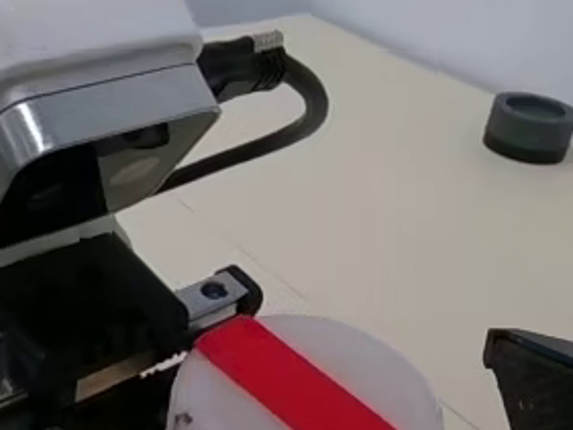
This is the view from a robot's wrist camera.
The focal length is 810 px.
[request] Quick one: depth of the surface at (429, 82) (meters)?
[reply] Around 0.831 meters.
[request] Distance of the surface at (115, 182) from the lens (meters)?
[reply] Around 0.160 meters.
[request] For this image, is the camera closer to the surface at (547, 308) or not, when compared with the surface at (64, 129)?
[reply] No.
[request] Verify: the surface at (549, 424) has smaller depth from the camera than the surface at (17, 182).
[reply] Yes.
